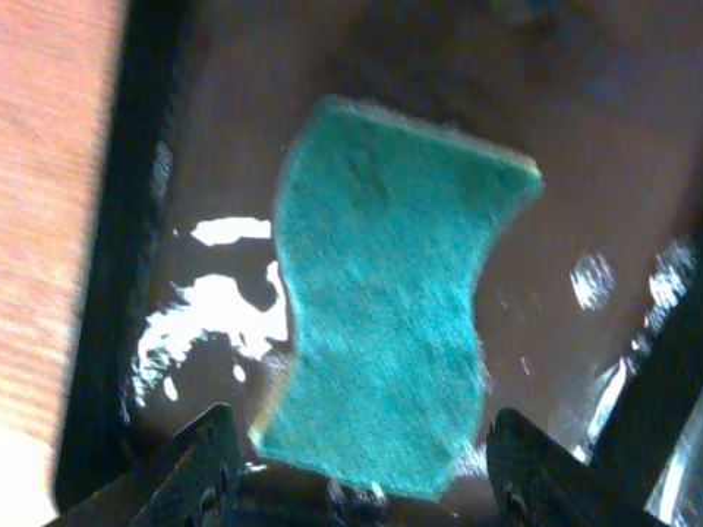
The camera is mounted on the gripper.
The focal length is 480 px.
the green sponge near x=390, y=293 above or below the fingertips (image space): above
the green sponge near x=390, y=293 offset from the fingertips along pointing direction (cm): 7.3
